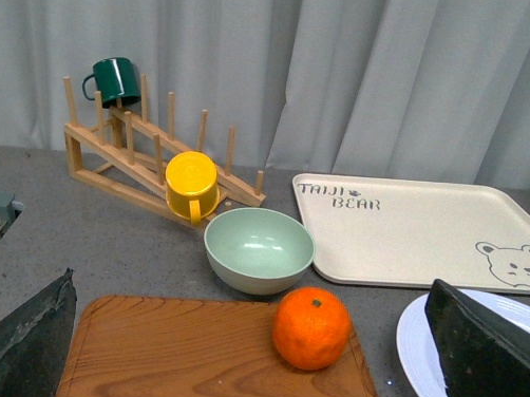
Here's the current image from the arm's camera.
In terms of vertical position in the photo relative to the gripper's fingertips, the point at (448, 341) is further down.
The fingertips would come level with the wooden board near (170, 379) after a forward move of 0.19 metres.
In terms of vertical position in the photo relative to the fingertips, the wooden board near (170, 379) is further down.
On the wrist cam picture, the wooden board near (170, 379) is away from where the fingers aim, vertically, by 0.27 metres down.
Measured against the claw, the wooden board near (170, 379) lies left.
